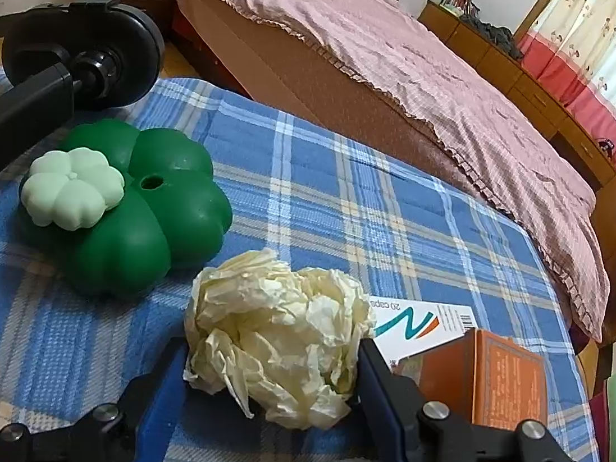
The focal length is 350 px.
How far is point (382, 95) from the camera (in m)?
0.729
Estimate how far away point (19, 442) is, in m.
0.056
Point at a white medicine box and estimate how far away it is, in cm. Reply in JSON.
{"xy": [423, 329], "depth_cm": 15.1}
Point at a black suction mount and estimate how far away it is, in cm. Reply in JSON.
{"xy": [1, 99], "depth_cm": 10.4}
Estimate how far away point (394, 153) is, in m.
0.740
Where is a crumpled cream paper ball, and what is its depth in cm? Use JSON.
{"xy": [277, 334], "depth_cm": 9.9}
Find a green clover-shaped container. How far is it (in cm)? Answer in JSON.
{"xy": [131, 216], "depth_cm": 11.7}
